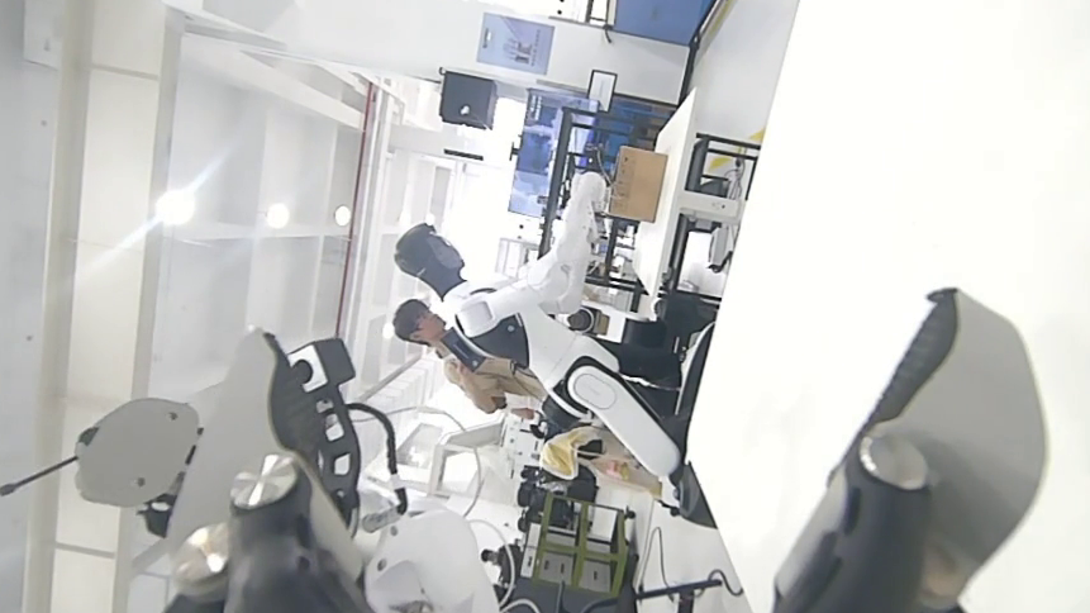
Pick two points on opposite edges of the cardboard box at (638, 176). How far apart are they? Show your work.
True span ≈ 23.1 cm
Edges: (631, 219), (644, 150)
Apparent span = √((644 - 631)² + (219 - 150)²) = 70 px
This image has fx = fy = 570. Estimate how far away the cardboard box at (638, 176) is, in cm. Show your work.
Distance from the camera = focal length · true span / apparent span = 570 · 23.1 / 70 = 188.1 cm
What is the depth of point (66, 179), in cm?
279.4
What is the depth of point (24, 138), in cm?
270.9
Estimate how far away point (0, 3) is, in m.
2.516
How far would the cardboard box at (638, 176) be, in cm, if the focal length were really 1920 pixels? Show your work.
Distance from the camera = focal length · true span / apparent span = 1920 · 23.1 / 70 = 633.6 cm
